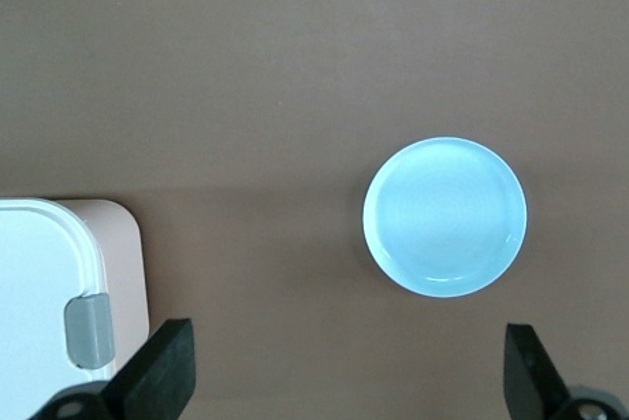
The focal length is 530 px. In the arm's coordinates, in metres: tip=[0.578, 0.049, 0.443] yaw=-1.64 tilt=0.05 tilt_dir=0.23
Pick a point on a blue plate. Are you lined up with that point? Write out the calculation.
Blue plate: at (445, 203)
Going straight down, the gripper lands at: (381, 170)
Gap right in the image ≈ 0.072 m
Gap up in the image ≈ -0.040 m
Image right, in the arm's axes = (cos(yaw), sin(yaw)) = (cos(-1.64), sin(-1.64)) = (-0.069, -0.998)
Image up, in the arm's axes = (-sin(yaw), cos(yaw)) = (0.998, -0.069)
Move = gap right × image right + gap up × image up = 0.072 × (-0.069, -0.998) + (-0.040) × (0.998, -0.069) = (-0.045, -0.069) m
Target = tip + move = (0.578, 0.049) + (-0.045, -0.069) = (0.533, -0.020) m
Distance to move = √((-0.045)² + (-0.069)²) = 0.082 m
Lined up (within 0.02 m)? 0.082 ≥ 0.02, so no
